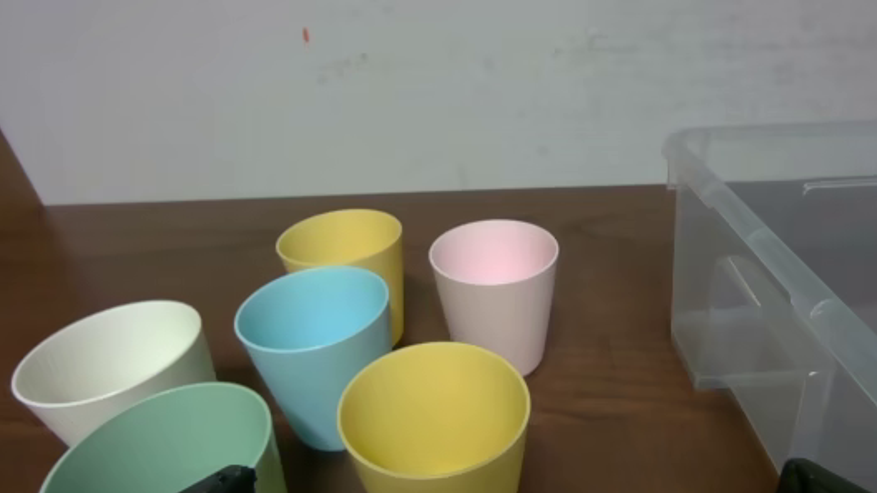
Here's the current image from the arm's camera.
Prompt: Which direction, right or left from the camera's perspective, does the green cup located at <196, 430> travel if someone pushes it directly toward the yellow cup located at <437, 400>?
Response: Right

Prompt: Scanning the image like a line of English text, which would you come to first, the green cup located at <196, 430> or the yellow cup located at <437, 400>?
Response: The green cup

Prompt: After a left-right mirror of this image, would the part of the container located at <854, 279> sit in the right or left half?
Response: Left

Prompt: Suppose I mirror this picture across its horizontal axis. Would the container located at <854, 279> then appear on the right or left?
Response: Right

